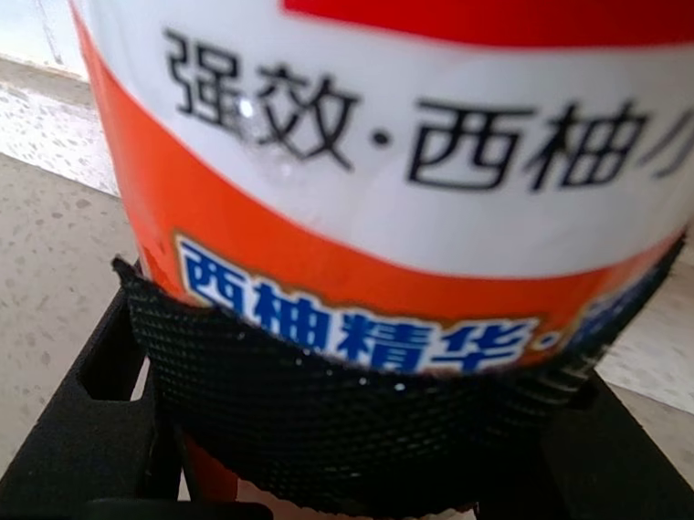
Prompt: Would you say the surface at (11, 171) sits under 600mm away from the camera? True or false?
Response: True.

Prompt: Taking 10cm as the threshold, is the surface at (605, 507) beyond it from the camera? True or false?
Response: False.

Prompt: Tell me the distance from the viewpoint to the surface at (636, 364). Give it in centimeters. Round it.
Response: The camera is 19cm from the surface at (636, 364).

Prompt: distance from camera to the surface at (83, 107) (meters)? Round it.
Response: The camera is 0.21m from the surface at (83, 107).

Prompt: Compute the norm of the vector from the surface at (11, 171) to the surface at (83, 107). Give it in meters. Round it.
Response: My estimate is 0.07m.

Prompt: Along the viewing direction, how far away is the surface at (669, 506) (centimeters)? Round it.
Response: Estimated at 8cm.

